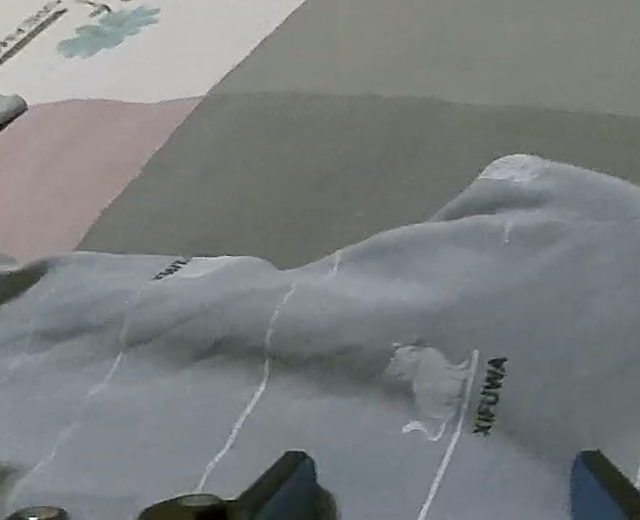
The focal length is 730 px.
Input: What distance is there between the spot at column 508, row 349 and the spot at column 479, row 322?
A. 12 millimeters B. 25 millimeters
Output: A
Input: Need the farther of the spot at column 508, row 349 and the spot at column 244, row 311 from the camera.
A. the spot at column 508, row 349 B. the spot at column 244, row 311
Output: B
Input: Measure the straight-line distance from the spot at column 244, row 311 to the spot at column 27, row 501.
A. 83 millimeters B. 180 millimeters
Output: A
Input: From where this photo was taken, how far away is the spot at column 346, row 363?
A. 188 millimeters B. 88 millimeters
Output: A
